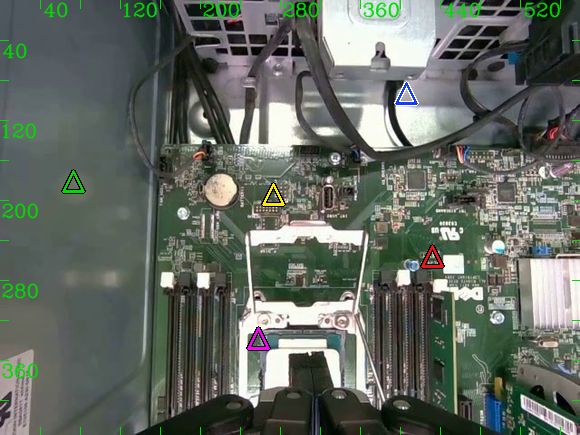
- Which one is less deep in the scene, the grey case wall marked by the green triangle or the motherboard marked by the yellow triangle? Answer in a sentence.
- The closer one is the grey case wall.
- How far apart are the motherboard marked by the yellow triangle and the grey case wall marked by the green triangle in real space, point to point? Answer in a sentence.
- That's roughly 11.4 centimetres.
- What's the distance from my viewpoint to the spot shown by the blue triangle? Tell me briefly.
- Somewhere near 24.7 centimetres.
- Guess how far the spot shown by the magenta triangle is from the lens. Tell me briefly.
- 21.6 centimetres or so.
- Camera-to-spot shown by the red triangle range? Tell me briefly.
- Around 22.4 centimetres.
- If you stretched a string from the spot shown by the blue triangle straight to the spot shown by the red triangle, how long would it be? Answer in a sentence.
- It comes to 11.3 centimetres.
